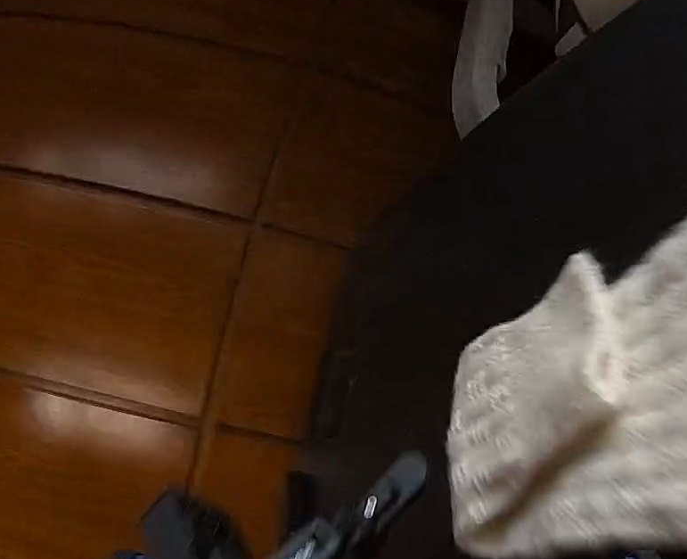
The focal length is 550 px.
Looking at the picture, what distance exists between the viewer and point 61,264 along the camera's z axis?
33.58 inches

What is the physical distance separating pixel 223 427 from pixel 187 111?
572 millimetres

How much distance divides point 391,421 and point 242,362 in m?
0.440

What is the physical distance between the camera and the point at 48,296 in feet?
2.744

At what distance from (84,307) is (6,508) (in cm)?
36.9

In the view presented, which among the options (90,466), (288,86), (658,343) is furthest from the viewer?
(288,86)

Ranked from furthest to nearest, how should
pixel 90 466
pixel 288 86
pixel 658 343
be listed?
pixel 288 86 → pixel 90 466 → pixel 658 343

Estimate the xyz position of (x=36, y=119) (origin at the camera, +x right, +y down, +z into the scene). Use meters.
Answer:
(-0.578, -0.328, 0.900)

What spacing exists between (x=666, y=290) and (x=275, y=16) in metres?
1.041

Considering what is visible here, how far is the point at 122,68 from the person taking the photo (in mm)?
951

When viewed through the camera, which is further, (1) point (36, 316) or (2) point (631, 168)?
(1) point (36, 316)

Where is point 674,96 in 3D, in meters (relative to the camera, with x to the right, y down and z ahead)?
(0.158, -0.099, 0.226)

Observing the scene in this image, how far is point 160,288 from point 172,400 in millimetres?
187

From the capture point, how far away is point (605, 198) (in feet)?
0.889

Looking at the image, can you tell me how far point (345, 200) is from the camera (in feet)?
3.300

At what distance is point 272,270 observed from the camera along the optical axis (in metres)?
0.939

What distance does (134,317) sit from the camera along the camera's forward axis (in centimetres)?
86.6

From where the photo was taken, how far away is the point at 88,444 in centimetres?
80.2

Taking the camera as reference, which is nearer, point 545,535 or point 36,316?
point 545,535

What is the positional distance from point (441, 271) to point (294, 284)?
1.557 feet

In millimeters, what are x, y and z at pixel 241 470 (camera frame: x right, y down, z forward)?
(-173, 310, 860)

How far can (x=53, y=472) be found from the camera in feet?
2.552
